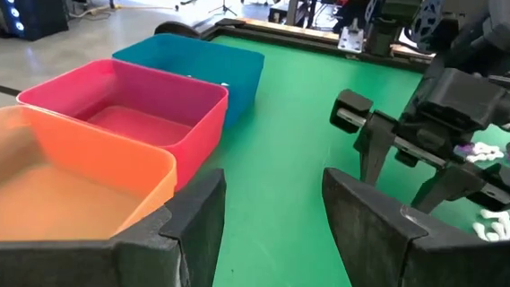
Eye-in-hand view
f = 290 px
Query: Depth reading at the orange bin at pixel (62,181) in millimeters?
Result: 280mm
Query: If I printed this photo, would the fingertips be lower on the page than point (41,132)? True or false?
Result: true
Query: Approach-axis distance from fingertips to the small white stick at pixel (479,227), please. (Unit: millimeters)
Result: 137mm
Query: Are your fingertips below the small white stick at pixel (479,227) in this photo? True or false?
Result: false
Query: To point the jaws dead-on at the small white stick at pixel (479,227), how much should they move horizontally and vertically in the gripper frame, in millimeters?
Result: right by 217mm, down by 128mm
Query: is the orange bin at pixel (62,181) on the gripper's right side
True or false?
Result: false
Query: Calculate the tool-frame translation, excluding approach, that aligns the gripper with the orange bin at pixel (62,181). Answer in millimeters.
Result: left by 190mm, down by 85mm
